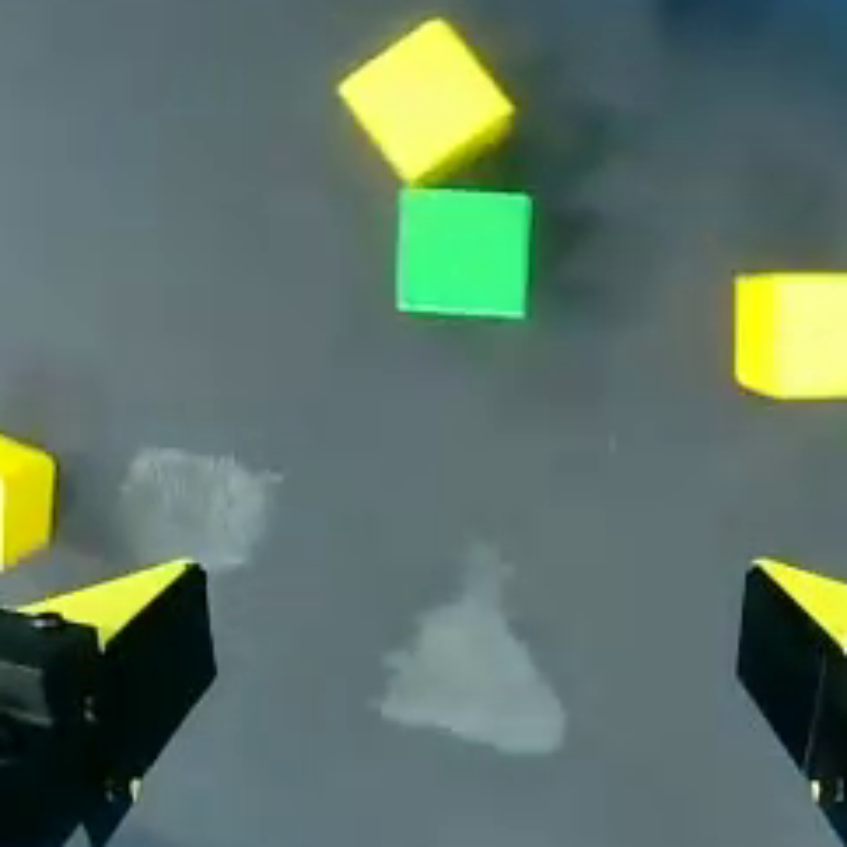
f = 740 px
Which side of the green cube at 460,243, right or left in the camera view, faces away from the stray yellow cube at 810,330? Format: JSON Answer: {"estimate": "left"}
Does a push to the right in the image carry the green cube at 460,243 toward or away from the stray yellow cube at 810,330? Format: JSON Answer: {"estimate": "toward"}
